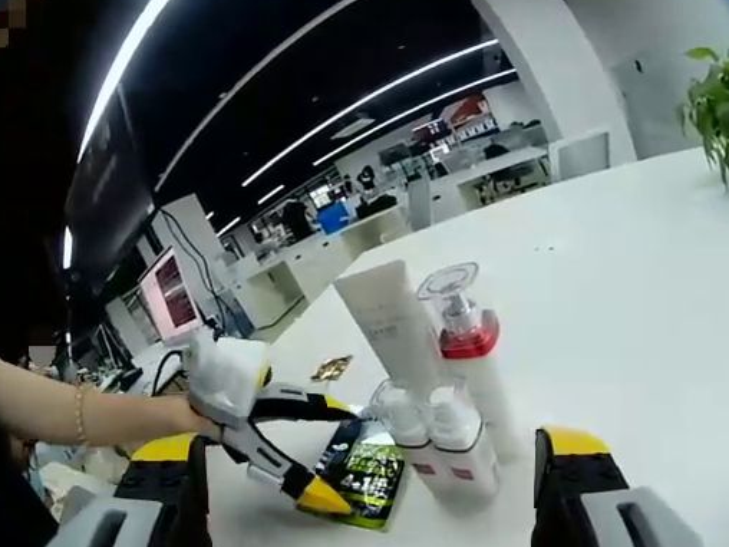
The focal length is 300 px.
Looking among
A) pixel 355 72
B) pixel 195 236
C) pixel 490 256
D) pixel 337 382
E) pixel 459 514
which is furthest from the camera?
pixel 195 236

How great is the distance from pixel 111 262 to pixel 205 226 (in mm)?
4498

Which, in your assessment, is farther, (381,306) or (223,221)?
(223,221)

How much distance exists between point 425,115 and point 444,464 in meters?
6.154

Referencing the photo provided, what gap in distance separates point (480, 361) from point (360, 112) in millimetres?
5831

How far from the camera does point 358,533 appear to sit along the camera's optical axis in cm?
19.5

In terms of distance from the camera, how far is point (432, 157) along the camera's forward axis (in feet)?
16.883

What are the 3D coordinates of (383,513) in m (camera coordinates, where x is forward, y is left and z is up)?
(0.205, -0.016, -0.209)

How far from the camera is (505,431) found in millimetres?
193

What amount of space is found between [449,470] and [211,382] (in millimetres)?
194

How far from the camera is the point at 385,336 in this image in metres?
0.217

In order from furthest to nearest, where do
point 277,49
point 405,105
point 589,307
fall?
point 405,105, point 277,49, point 589,307

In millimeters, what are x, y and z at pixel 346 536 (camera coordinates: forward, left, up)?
(196, 18, -233)

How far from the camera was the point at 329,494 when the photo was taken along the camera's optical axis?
0.210 m

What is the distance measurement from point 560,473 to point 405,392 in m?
0.124

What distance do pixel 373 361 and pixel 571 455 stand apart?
42.1 centimetres

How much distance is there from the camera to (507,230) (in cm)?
72.8

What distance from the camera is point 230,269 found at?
3807mm

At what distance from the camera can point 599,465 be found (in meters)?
0.055

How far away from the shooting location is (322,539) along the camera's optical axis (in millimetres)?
200

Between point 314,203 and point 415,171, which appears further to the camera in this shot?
point 314,203

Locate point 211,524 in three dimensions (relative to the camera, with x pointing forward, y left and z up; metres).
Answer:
(0.252, 0.203, -0.317)

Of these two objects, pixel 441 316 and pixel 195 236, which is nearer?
pixel 441 316
